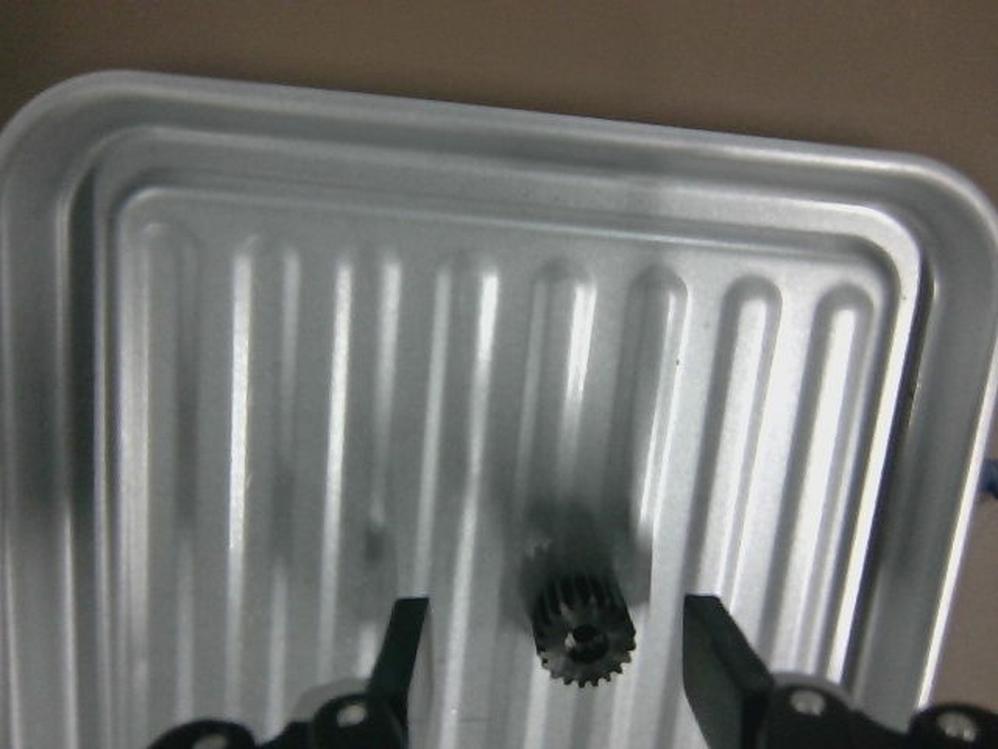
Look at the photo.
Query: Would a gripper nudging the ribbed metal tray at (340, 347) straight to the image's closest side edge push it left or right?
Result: left
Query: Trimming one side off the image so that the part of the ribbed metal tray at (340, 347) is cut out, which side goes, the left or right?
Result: left
